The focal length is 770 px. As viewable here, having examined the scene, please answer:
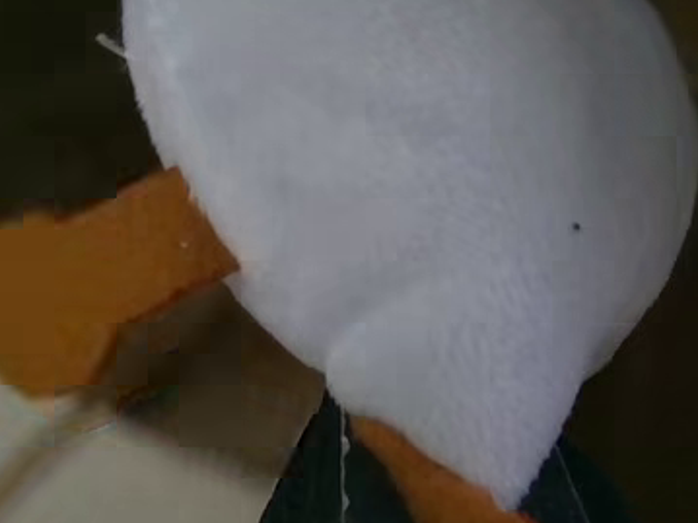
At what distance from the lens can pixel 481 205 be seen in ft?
0.23

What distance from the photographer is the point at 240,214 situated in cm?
7.6

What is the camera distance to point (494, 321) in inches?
2.63

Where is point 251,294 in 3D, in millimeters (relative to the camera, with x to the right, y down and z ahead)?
(-10, 3, 80)

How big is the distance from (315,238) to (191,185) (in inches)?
0.61

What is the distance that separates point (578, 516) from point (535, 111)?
37 millimetres

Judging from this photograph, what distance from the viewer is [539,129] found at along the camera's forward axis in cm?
7.4

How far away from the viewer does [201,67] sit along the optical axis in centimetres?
7.8

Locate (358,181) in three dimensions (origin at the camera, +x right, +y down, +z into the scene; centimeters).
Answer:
(0.1, -0.7, 7.1)

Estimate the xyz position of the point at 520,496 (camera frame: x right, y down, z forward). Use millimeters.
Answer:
(15, 20, 64)

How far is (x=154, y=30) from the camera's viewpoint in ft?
0.27

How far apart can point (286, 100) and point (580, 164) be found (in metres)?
0.03

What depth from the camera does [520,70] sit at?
0.07 m

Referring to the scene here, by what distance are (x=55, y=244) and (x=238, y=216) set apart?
2.4 centimetres

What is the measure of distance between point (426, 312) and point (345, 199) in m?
0.01

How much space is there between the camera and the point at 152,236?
0.266 feet

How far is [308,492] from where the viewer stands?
0.07 m
